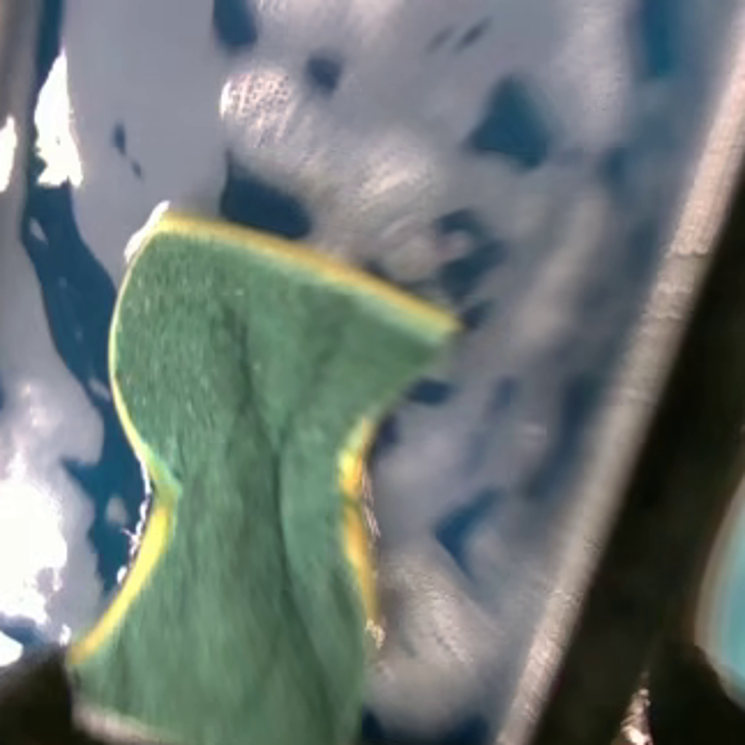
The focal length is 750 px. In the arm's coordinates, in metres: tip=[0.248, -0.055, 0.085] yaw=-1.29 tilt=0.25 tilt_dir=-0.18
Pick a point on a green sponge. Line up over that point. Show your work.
Green sponge: at (247, 508)
Going straight down, the gripper lands at: (323, 498)
Error right in the image ≈ -0.016 m
Error up in the image ≈ -0.002 m
Image right, in the arm's axes = (cos(yaw), sin(yaw)) = (cos(-1.29), sin(-1.29)) = (0.277, -0.961)
Image up, in the arm's axes = (-sin(yaw), cos(yaw)) = (0.961, 0.277)
Move = error right × image right + error up × image up = -0.016 × (0.277, -0.961) + (-0.002) × (0.961, 0.277) = (-0.006, 0.015) m
Goal = tip + move = (0.248, -0.055) + (-0.006, 0.015) = (0.242, -0.040) m
Distance to move = √((-0.006)² + 0.015²) = 0.016 m
Lined up before the move (within 0.02 m)? 0.016 < 0.02, so yes
